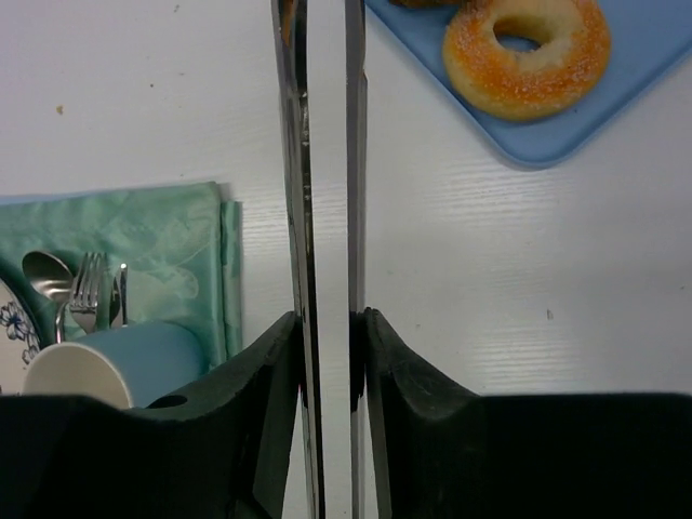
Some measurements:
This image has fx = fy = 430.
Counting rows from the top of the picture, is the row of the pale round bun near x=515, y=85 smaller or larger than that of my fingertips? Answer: Smaller.
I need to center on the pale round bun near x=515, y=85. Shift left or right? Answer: Right.
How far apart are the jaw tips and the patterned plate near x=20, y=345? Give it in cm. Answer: ~36.7 centimeters.
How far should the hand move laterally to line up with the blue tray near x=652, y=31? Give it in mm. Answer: 198 millimeters to the right.
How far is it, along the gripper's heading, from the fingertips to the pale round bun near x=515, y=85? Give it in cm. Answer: ~16.2 centimeters.
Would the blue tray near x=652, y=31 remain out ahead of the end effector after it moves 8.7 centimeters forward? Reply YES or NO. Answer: YES.
